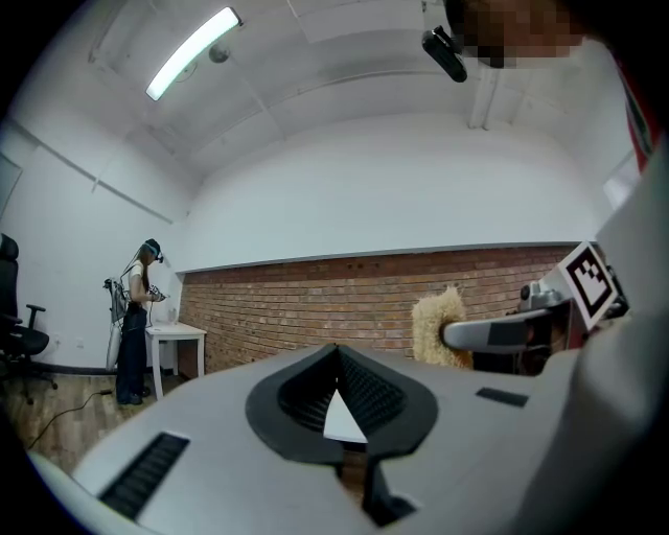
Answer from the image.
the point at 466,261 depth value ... 36.5 inches
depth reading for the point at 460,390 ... 1.6 inches
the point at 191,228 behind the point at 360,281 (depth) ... 26.0 inches
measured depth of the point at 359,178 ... 45.8 inches
